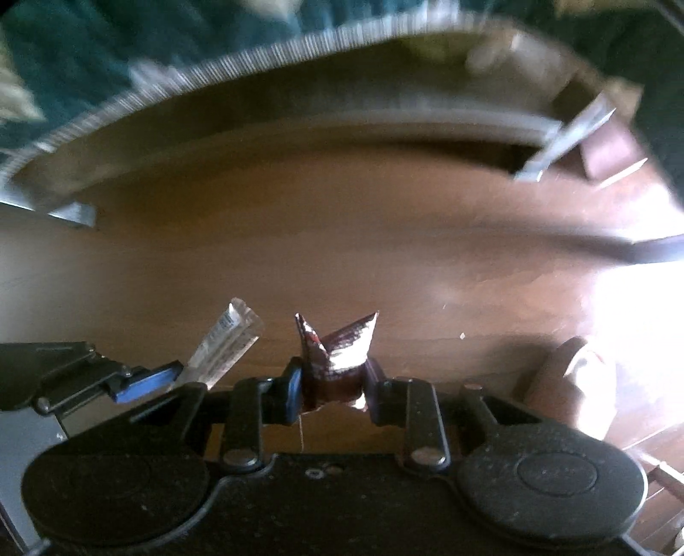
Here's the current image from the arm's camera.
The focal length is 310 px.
estimated depth of the stick wrapper seen at (x=227, y=347) (centimetres) = 18.1
estimated depth of the metal leg seen at (x=564, y=137) (centimetres) = 19.9
estimated depth of point (x=130, y=100) (centimetres) = 12.1
estimated depth of point (x=509, y=223) (centimetres) = 28.7
estimated depth of point (x=366, y=379) (centimetres) = 11.7
